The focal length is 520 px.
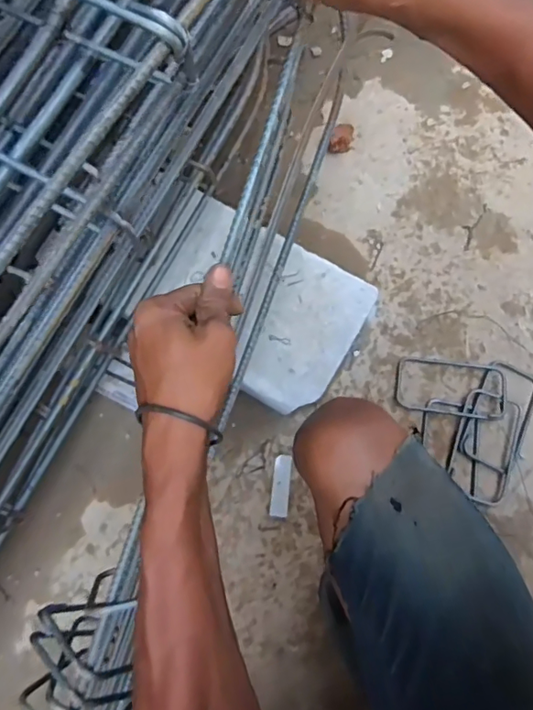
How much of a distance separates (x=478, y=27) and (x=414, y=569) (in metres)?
0.35

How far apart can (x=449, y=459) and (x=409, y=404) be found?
0.286 feet

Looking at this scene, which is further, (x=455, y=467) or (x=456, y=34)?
(x=455, y=467)

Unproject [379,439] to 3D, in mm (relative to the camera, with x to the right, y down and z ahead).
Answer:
(90, 67, 417)

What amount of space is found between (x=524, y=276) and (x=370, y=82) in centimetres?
39.8

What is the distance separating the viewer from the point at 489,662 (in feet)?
1.33

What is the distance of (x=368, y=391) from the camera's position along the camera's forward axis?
71.8 cm

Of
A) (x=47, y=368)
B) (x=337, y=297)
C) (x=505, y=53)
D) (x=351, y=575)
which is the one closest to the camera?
(x=505, y=53)

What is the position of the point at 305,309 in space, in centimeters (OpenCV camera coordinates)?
(5.0, -6.0, 66.2)

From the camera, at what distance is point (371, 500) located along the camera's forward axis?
40.0 cm

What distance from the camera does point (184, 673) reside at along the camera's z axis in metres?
0.30

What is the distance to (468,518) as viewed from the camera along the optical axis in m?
0.43

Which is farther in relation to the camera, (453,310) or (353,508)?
(453,310)

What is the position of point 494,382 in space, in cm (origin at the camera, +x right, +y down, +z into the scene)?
(31.2, 3.7, 71.0)

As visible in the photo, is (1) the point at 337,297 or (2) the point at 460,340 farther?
(2) the point at 460,340

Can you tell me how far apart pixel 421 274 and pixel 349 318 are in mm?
172

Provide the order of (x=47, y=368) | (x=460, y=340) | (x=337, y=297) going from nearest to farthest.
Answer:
(x=47, y=368) → (x=337, y=297) → (x=460, y=340)

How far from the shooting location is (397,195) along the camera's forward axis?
0.78 metres

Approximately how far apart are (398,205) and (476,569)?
54.5cm

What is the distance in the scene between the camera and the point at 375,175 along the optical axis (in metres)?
0.79

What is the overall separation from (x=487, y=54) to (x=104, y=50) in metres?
0.25

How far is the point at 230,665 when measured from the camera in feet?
1.07

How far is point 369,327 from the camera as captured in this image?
0.74 meters
